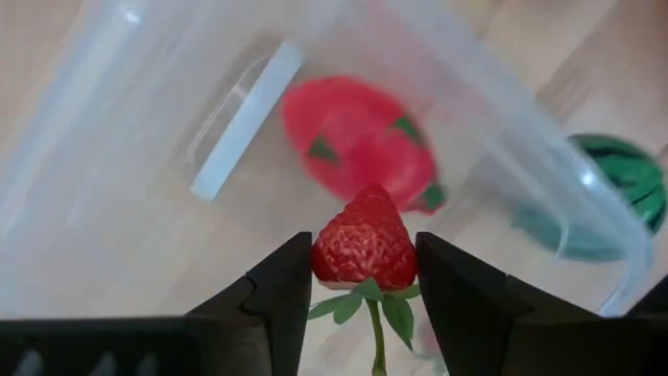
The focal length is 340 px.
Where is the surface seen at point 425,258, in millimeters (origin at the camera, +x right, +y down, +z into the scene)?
(25, 19, 95)

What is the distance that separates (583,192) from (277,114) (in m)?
0.17

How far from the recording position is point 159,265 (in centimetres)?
17.0

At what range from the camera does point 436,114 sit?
16.7 cm

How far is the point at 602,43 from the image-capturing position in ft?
0.56

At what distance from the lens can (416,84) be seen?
0.16 meters

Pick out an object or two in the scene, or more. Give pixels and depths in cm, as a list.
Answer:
- small red strawberry (363, 245): 9.4 cm

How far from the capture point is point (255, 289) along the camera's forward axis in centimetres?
6.7

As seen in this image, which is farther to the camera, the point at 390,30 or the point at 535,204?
the point at 535,204

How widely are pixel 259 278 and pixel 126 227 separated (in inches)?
4.78

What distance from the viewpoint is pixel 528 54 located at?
0.541 feet

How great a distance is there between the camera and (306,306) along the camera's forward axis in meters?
0.09

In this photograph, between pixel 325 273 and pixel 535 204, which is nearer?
pixel 325 273

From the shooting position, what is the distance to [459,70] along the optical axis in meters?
0.16

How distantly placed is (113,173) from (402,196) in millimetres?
129

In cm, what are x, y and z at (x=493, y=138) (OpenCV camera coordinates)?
(8.2, -2.8, 17.7)

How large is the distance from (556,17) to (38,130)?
24.0 centimetres

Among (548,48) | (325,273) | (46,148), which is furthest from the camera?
(548,48)
